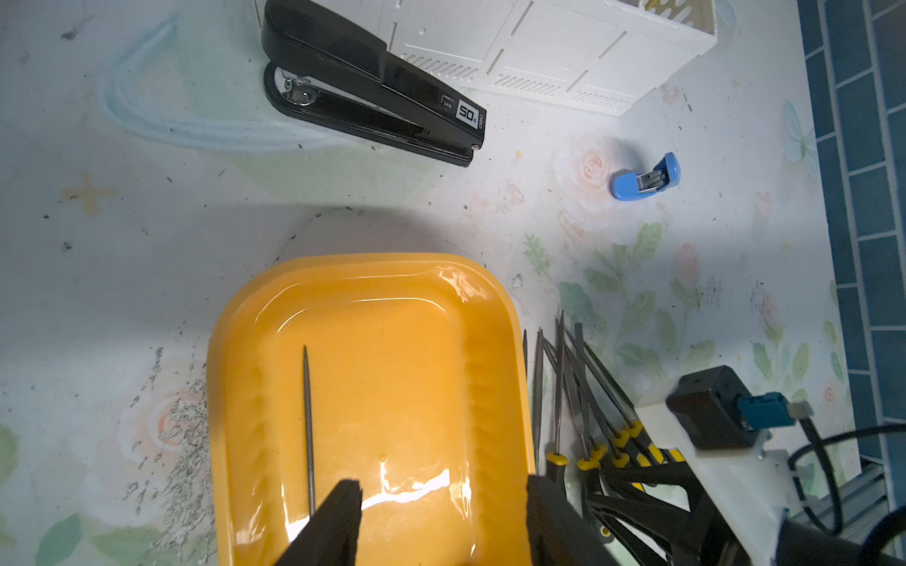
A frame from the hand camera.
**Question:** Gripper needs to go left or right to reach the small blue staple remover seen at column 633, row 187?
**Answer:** Right.

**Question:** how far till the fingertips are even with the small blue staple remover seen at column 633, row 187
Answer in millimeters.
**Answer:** 265 millimeters.

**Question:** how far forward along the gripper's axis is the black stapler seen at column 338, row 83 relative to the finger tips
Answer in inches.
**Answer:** 6.4 inches.

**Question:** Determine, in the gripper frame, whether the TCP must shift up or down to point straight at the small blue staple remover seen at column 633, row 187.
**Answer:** Up.

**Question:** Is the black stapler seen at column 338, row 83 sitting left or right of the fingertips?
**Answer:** Left.

